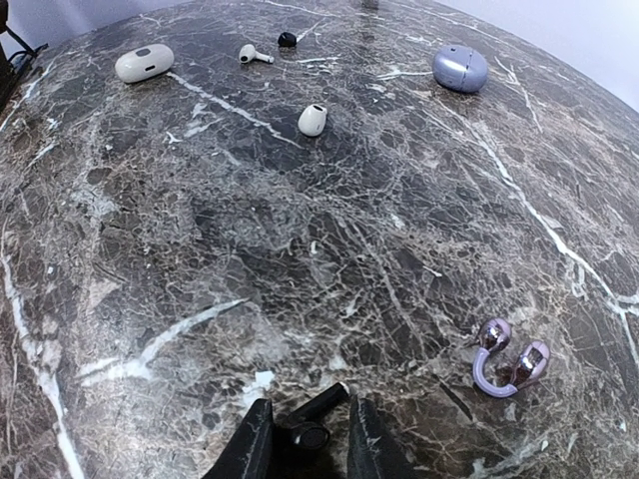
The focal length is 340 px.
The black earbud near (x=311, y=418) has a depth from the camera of 3.8 inches.
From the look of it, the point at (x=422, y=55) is 11.5 inches from the camera.
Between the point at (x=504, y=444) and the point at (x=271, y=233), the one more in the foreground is the point at (x=504, y=444).
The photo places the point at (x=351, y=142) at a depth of 7.4 inches.
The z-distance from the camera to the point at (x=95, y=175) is 6.8 inches.
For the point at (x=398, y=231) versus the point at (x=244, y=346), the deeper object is the point at (x=398, y=231).
